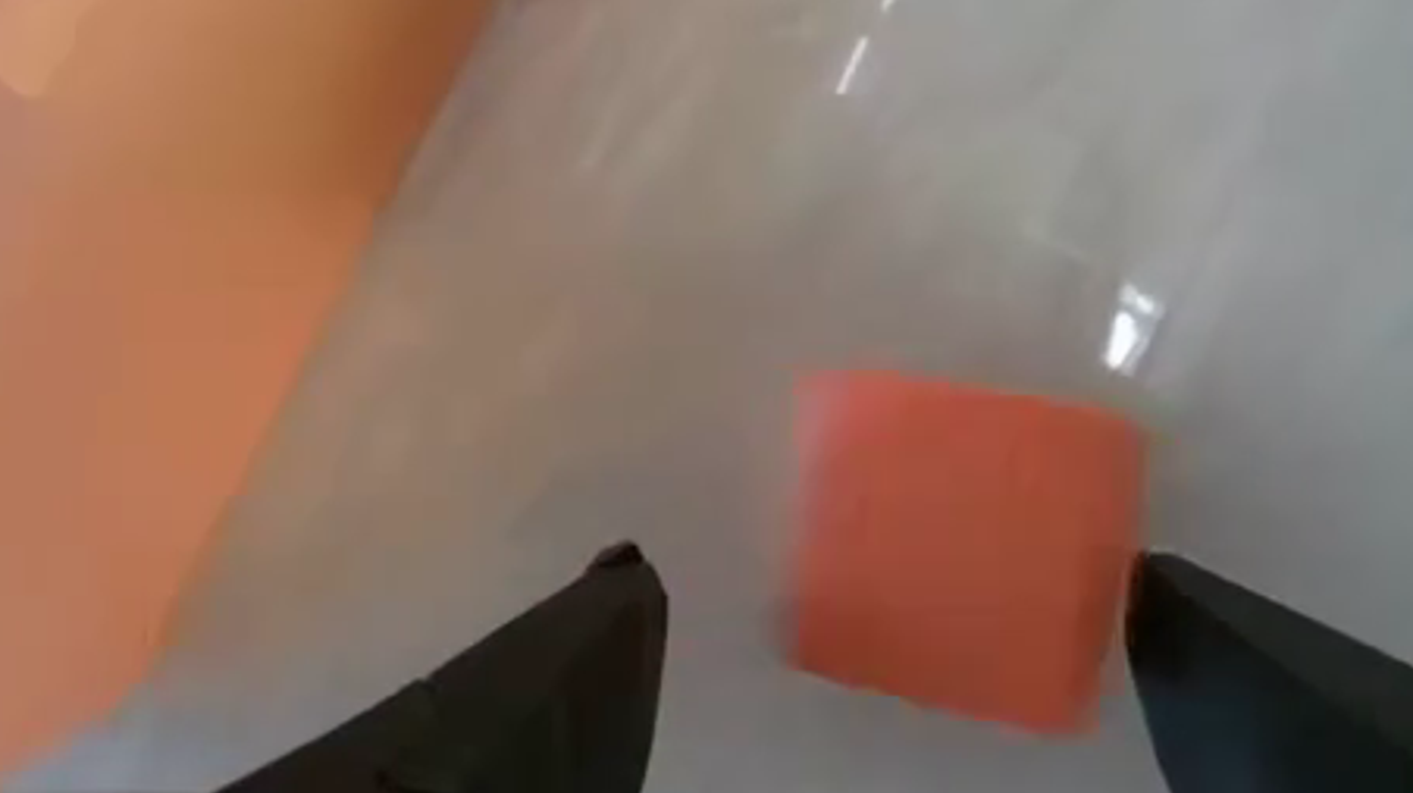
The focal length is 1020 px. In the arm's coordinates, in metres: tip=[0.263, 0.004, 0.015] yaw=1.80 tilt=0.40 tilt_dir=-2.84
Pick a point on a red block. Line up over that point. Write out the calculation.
Red block: at (957, 546)
Going straight down, the gripper lands at: (901, 593)
Gap right in the picture ≈ 0.006 m
Gap up in the picture ≈ 0.005 m
Picture right, in the arm's axes = (cos(yaw), sin(yaw)) = (cos(1.80), sin(1.80)) = (-0.227, 0.974)
Picture up, in the arm's axes = (-sin(yaw), cos(yaw)) = (-0.974, -0.227)
Move = gap right · picture right + gap up · picture up = 0.006 · (-0.227, 0.974) + 0.005 · (-0.974, -0.227) = (-0.006, 0.005) m
Goal = tip + move = (0.263, 0.004) + (-0.006, 0.005) = (0.257, 0.009) m
Length of the move = √((-0.006)² + 0.005²) = 0.008 m
Already lined up (within 0.02 m)? 0.008 < 0.02, so yes
